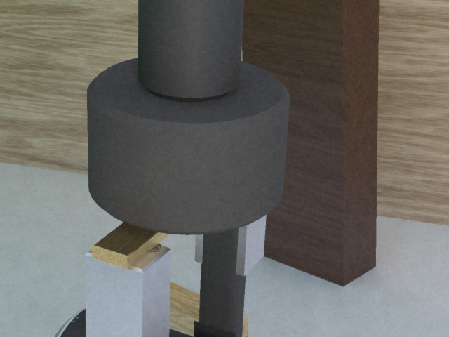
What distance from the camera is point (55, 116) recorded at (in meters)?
3.316

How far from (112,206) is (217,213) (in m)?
0.042

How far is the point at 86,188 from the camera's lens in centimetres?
324.5

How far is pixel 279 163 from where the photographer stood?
0.418m

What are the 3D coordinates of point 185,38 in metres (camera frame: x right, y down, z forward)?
(-0.015, -0.048, 0.390)

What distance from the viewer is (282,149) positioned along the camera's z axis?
417 millimetres

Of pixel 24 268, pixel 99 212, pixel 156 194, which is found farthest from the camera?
pixel 99 212

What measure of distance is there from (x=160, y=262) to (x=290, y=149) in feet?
7.148

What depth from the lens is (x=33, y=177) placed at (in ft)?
10.987

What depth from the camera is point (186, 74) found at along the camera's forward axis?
1.301ft

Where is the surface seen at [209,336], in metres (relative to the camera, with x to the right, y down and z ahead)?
(-0.007, 0.082, 0.510)

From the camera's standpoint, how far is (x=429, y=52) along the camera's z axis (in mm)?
2730

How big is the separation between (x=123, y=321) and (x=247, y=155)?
0.081m

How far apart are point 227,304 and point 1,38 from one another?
291.7cm

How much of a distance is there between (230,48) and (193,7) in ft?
0.079

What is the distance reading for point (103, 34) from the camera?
10.262 ft

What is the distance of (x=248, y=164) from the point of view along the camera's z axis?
40.0cm

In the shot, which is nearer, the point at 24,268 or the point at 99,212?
the point at 24,268

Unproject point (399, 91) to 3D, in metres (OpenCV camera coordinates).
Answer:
(0.469, -0.206, 2.805)

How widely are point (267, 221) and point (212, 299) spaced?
221.6 centimetres

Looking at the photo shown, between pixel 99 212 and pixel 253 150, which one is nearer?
pixel 253 150

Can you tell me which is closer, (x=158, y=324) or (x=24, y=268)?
(x=158, y=324)

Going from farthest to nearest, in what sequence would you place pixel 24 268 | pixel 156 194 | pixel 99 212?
pixel 99 212, pixel 24 268, pixel 156 194
